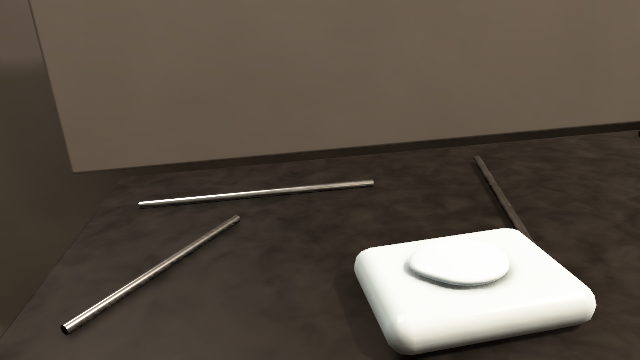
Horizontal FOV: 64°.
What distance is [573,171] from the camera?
3.571ft

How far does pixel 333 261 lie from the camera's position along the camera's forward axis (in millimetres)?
805

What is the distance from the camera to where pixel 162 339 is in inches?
25.67

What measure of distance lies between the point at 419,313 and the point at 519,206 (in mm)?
457

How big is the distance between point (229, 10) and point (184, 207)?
1.535 ft

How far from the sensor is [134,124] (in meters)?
1.25

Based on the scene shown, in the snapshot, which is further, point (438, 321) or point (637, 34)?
point (637, 34)

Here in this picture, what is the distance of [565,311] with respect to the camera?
59.4cm

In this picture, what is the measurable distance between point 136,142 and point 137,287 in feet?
1.95

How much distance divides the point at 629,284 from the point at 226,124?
0.91 m

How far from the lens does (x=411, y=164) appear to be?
1.20 metres

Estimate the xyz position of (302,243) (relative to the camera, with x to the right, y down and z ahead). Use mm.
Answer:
(-29, 107, 868)

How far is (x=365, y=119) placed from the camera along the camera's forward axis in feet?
4.27

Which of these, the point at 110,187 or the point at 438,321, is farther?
the point at 110,187

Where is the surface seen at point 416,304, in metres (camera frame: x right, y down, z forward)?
(0.111, 0.143, 0.593)

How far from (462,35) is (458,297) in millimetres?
831

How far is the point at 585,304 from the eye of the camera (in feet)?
1.96

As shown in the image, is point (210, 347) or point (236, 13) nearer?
point (210, 347)

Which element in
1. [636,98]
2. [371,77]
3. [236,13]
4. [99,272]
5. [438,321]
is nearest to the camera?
[438,321]

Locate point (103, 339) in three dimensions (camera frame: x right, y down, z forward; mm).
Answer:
(-276, 204, 660)

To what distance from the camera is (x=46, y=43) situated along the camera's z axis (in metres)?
1.17

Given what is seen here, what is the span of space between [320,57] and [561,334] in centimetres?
83.6

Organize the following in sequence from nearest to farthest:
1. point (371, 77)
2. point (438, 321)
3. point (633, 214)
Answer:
point (438, 321) < point (633, 214) < point (371, 77)
